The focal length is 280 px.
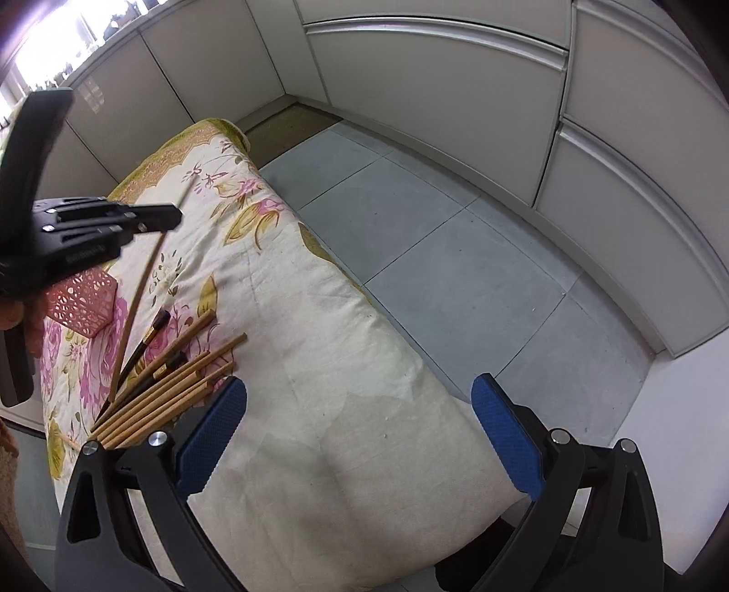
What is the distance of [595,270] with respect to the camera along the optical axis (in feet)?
1.31

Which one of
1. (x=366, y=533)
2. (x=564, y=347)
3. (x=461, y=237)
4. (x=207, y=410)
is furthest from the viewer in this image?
(x=461, y=237)

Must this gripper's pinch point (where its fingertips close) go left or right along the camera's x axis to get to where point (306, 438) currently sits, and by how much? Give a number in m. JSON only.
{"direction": "left", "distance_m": 0.032}

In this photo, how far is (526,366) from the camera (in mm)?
420

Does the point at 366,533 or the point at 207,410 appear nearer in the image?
the point at 207,410

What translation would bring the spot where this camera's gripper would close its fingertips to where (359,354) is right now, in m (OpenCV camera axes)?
(-0.001, -0.005, 0.036)

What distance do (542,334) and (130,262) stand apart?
0.68 meters

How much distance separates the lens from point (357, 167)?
727 mm

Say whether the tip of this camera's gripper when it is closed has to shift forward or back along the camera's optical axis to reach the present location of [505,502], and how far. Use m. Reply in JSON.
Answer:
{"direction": "back", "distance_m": 0.019}

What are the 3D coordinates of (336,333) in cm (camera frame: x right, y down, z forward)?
(-1.5, 2.0, 17.5)

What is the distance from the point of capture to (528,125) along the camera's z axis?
0.32 meters

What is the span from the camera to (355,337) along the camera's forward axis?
170 mm

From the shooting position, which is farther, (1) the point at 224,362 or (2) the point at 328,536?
(1) the point at 224,362

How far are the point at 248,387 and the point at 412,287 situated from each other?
0.41 metres

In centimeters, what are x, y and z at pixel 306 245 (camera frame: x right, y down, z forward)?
(-4.2, -4.4, 21.5)

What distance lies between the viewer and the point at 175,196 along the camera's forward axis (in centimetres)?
32.5

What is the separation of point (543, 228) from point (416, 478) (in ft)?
1.80

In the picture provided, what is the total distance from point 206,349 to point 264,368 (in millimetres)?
61

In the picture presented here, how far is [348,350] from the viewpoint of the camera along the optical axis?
16.7 centimetres

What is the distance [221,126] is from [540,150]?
0.63 m

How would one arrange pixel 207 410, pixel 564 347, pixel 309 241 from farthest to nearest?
pixel 564 347 → pixel 309 241 → pixel 207 410

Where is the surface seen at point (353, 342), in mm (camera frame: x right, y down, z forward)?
(-4, 25, 169)

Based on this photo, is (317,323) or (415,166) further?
(415,166)

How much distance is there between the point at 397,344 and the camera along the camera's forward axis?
0.557ft

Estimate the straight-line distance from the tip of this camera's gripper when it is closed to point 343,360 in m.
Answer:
0.04

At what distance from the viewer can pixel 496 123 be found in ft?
1.22

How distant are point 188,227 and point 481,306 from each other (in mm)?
483
